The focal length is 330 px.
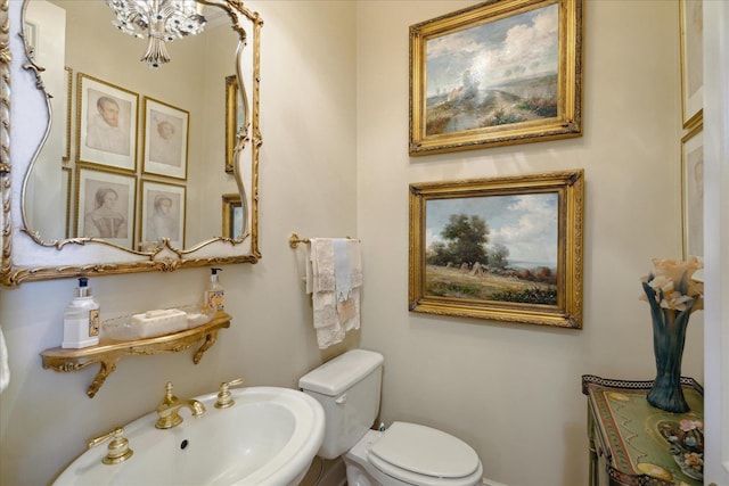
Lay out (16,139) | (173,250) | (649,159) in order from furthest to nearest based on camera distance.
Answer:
1. (649,159)
2. (173,250)
3. (16,139)

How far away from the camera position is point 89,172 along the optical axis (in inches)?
33.7

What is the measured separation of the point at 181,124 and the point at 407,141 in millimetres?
1154

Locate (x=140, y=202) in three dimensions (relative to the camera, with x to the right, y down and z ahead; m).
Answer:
(-0.66, -0.12, 0.97)

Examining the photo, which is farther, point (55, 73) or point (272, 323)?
point (272, 323)

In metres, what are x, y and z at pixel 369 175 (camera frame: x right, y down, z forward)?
(0.03, -0.40, 1.96)

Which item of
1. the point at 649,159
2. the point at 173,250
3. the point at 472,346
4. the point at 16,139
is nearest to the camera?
the point at 16,139

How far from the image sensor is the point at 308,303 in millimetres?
1601

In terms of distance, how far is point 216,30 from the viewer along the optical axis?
1.17 m

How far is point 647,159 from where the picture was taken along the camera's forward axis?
1357 millimetres

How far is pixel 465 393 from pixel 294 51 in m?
1.88

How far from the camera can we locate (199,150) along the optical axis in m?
1.12

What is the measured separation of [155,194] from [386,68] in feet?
4.82

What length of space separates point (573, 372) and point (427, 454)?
0.75 meters

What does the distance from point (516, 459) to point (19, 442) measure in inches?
72.3

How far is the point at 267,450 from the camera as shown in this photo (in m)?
1.05

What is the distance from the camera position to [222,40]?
1186 mm

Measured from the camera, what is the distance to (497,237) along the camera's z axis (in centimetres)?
163

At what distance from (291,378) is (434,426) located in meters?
0.85

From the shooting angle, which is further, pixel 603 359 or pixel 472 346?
pixel 472 346

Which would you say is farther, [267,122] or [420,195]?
[420,195]

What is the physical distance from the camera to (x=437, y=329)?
5.86 feet

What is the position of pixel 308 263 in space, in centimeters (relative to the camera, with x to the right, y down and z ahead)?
(-26, 10, 153)
